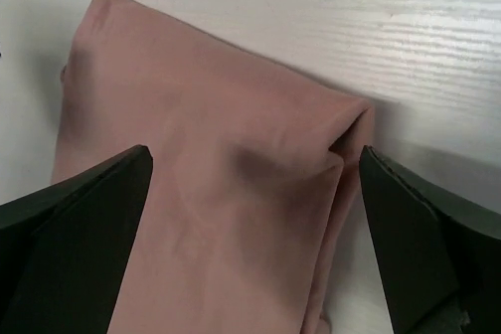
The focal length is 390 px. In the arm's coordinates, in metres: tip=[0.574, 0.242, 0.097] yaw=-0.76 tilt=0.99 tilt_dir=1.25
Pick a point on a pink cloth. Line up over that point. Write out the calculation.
Pink cloth: pixel (254, 145)
Spot straight below the gripper: (299, 145)
Gap right in the image ≈ -0.027 m
Gap up in the image ≈ -0.002 m
Image right, in the arm's axes = (cos(yaw), sin(yaw)) = (cos(-0.76), sin(-0.76)) = (0.725, -0.689)
Image up, in the arm's axes = (-sin(yaw), cos(yaw)) = (0.689, 0.725)
Move = gap right * image right + gap up * image up = -0.027 * (0.725, -0.689) + (-0.002) * (0.689, 0.725) = (-0.021, 0.017) m
Target = tip + move = (0.574, 0.242) + (-0.021, 0.017) = (0.553, 0.259) m
Distance to move = sqrt((-0.021)^2 + 0.017^2) = 0.027 m
Lined up already (within 0.02 m)? 0.027 >= 0.02, so no
